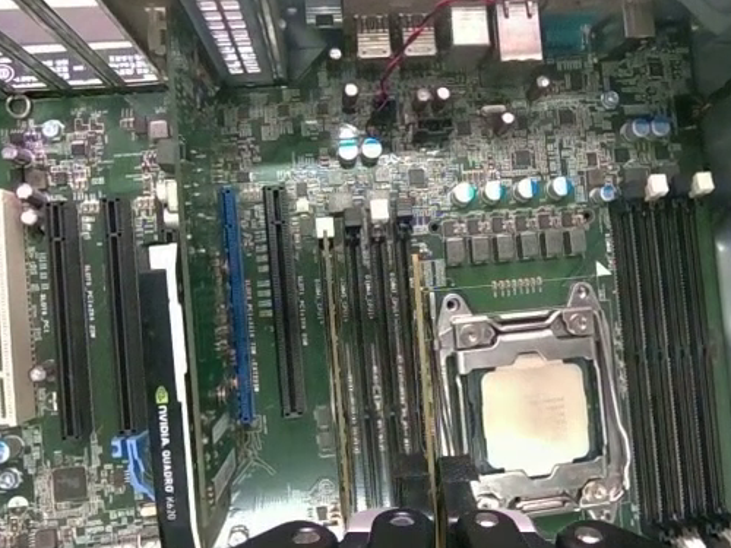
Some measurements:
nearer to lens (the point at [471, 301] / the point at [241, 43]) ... The point at [241, 43]
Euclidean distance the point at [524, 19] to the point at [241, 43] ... 10 centimeters
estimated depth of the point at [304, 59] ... 24 centimeters
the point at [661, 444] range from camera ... 24 centimeters
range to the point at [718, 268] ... 24 centimeters
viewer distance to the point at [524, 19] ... 21 centimeters
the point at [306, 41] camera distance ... 23 centimeters
